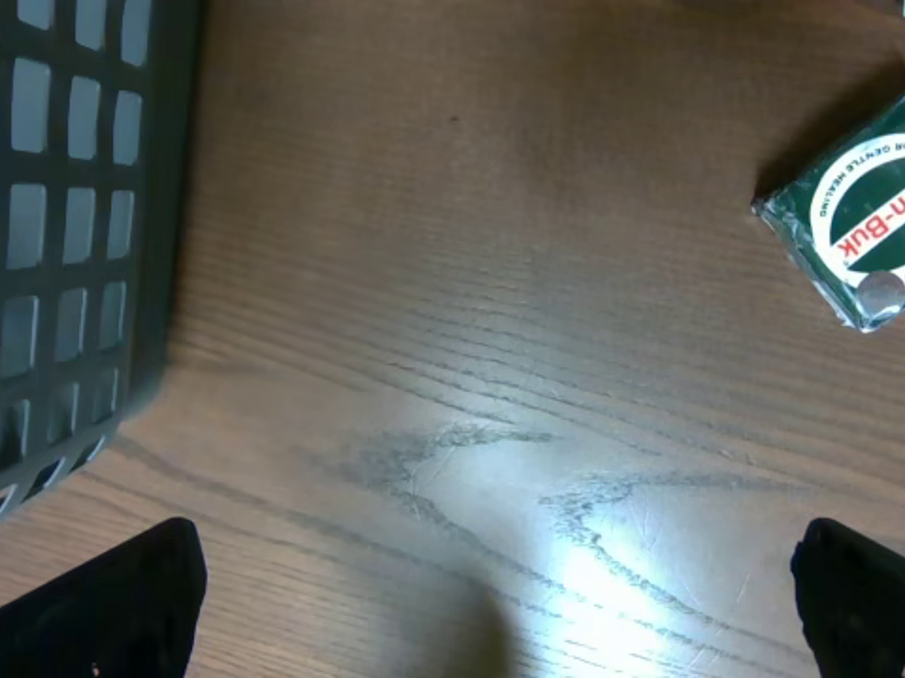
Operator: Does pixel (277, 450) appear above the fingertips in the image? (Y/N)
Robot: Y.
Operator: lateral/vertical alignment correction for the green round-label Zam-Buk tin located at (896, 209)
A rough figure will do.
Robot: Right 14 cm, up 2 cm.
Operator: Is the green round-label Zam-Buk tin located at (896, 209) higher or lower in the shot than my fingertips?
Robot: Higher.
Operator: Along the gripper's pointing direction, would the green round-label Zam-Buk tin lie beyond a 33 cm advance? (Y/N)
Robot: N.
